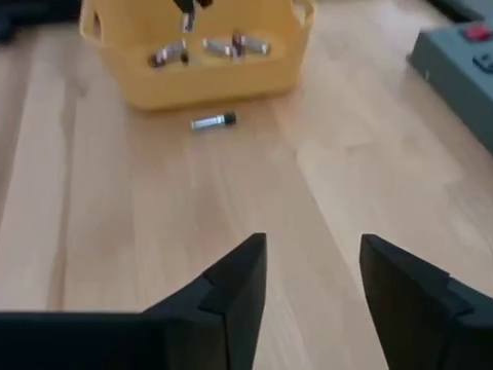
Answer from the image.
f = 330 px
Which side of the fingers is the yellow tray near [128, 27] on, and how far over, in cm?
Looks like 17.8 cm left.
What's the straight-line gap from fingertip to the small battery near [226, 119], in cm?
The fingertips are 23.0 cm from the small battery near [226, 119].
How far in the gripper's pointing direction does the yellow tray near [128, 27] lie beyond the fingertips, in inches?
The yellow tray near [128, 27]: 11.6 in.
